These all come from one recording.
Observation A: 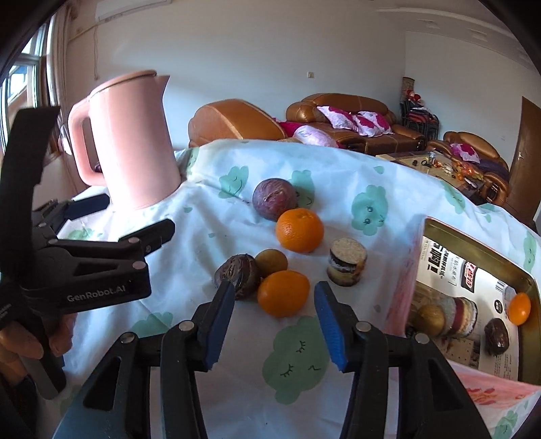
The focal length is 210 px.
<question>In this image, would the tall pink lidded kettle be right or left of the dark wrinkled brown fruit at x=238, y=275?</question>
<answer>Left.</answer>
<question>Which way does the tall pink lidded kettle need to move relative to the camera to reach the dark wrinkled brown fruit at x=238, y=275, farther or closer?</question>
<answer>Closer.</answer>
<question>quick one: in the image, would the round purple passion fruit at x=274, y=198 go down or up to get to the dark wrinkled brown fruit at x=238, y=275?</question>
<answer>Down.</answer>
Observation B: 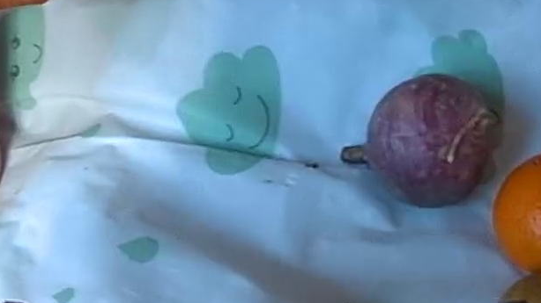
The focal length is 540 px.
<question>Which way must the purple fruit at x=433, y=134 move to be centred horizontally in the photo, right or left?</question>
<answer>Left.</answer>
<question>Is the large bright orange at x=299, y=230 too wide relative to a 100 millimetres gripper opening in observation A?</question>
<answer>No.</answer>
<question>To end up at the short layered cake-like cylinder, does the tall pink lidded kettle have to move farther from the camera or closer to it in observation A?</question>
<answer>Closer.</answer>
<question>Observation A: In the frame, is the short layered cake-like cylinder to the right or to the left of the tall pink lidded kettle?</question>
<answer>Right.</answer>
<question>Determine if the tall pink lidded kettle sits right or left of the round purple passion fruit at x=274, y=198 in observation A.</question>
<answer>Left.</answer>
